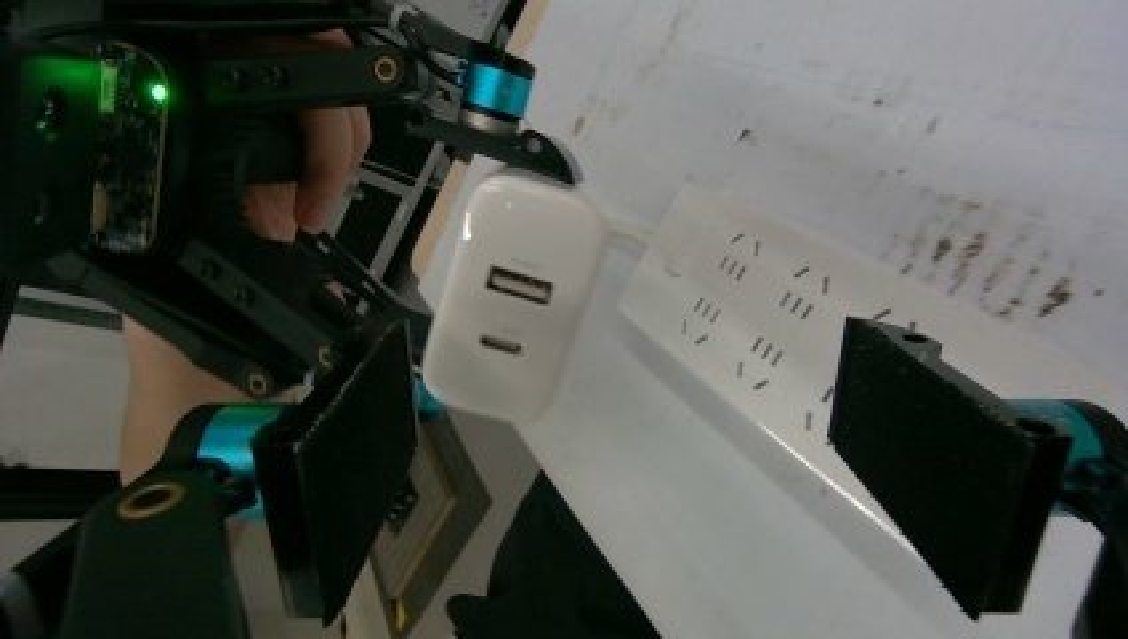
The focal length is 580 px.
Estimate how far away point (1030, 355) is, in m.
0.198
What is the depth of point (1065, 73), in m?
0.234
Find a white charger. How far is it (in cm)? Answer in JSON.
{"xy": [533, 227], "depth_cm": 11.1}
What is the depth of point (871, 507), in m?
0.225
